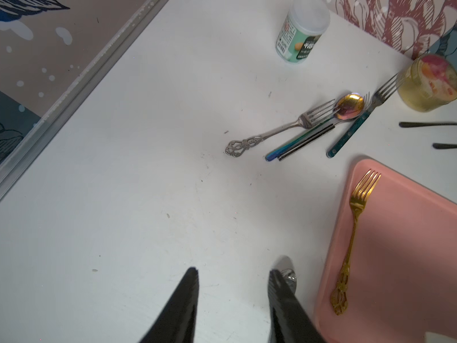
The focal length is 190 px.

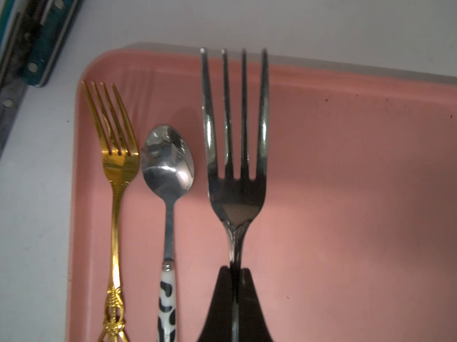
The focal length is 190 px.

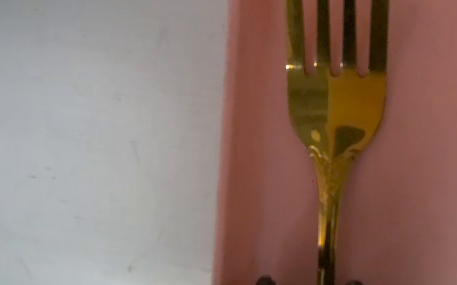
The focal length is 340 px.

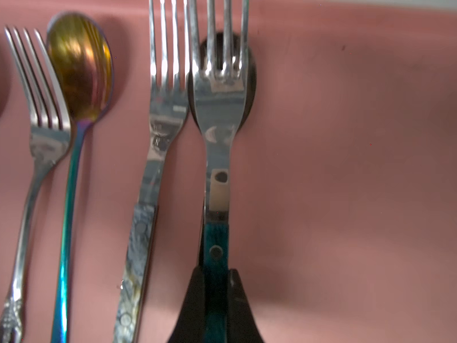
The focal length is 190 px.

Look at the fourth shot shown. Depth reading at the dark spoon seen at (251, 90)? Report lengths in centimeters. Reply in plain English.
The camera's distance to the dark spoon seen at (251, 90) comes out to 10.0 cm.
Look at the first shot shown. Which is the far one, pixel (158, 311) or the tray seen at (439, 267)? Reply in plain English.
In terms of distance to the camera, between pixel (158, 311) and the tray seen at (439, 267) the larger belongs to the tray seen at (439, 267).
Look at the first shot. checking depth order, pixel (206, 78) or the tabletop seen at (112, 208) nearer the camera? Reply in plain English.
Of the two, pixel (206, 78) and the tabletop seen at (112, 208), the one nearest the camera is the tabletop seen at (112, 208).
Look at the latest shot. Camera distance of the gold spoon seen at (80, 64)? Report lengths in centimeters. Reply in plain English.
The camera's distance to the gold spoon seen at (80, 64) comes out to 10.2 cm.
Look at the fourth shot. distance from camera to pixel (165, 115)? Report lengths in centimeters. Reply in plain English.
Pixel (165, 115) appears at a camera distance of 11.1 cm.
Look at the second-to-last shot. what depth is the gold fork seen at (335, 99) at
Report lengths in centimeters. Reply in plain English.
The depth at the gold fork seen at (335, 99) is 8.3 cm.
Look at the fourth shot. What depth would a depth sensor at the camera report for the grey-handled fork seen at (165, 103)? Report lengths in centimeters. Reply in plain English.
The estimated depth of the grey-handled fork seen at (165, 103) from the camera is 11.0 cm.
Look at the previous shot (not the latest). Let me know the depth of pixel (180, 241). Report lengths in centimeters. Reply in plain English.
From where the picture was taken, pixel (180, 241) is about 11.6 cm away.
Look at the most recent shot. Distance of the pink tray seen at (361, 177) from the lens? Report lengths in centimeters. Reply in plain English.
Looking through the camera, the pink tray seen at (361, 177) is about 11.4 cm away.
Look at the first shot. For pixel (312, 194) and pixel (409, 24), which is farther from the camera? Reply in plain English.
Of the pair pixel (312, 194) and pixel (409, 24), the one farther out is pixel (409, 24).
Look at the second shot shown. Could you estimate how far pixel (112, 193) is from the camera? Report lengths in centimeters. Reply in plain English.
As far as I can tell, pixel (112, 193) is 15.2 cm from the camera.
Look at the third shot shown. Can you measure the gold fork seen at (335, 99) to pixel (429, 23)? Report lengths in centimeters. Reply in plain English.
Measured in 3D, the distance from the gold fork seen at (335, 99) to pixel (429, 23) is 3.1 cm.
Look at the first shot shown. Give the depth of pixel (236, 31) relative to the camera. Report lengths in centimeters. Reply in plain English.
Seen from the camera, pixel (236, 31) lies at a depth of 35.4 cm.
